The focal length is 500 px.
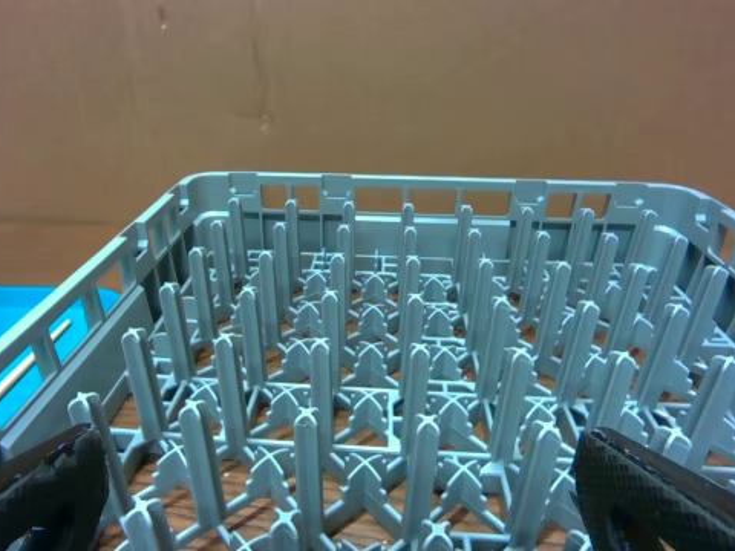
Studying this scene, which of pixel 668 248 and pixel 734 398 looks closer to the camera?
pixel 734 398

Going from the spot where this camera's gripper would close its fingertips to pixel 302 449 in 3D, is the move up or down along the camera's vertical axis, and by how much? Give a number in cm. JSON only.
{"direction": "down", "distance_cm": 4.5}

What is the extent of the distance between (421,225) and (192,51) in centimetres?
31.4

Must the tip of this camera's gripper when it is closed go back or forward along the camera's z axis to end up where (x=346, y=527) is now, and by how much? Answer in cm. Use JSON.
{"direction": "forward", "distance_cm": 17.1}

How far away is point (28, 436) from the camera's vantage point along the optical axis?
9.81 inches

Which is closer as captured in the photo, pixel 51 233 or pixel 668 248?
pixel 668 248

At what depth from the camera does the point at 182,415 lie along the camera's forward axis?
0.747 ft

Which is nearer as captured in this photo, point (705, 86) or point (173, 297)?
point (173, 297)

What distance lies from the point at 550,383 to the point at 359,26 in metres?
0.392

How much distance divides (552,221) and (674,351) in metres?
0.190

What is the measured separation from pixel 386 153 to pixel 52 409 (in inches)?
16.61

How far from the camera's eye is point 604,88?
0.536 metres

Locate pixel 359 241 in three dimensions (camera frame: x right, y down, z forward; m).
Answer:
(-0.009, -0.035, 0.500)

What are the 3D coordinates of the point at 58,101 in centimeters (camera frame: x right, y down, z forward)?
(-36.1, -20.3, 55.6)

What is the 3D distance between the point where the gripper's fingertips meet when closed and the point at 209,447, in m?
0.170

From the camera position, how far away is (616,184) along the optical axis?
0.465 m

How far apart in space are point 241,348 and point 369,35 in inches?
13.82

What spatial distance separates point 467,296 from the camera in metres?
0.436

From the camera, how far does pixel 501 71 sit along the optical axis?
0.530 m

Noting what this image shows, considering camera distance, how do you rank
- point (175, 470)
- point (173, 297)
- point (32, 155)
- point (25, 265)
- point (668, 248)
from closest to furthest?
point (175, 470)
point (173, 297)
point (668, 248)
point (25, 265)
point (32, 155)

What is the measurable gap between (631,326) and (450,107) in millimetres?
294

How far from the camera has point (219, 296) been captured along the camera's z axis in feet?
1.443

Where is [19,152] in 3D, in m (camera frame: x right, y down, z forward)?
(-0.431, -0.153, 0.587)

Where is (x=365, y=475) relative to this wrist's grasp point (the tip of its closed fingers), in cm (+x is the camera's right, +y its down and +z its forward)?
(0.4, 7.2, 17.1)

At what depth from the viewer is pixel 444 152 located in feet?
1.870

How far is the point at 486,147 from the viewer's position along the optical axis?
56.7 cm

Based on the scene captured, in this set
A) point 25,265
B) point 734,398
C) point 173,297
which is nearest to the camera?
point 173,297
